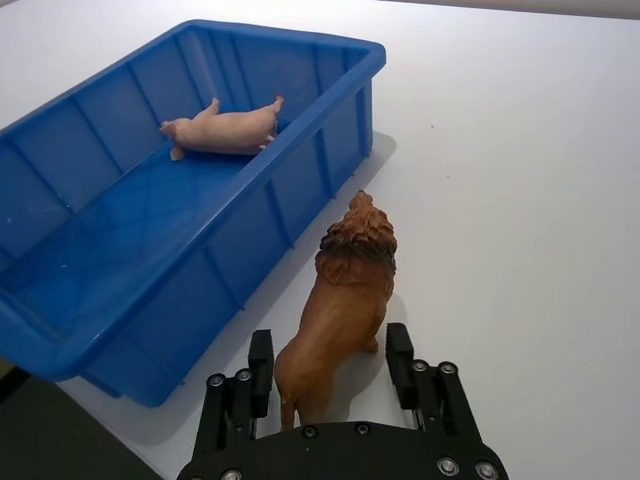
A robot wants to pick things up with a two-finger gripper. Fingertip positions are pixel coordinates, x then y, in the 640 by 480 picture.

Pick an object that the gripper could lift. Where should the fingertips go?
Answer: [[286, 293], [403, 342]]

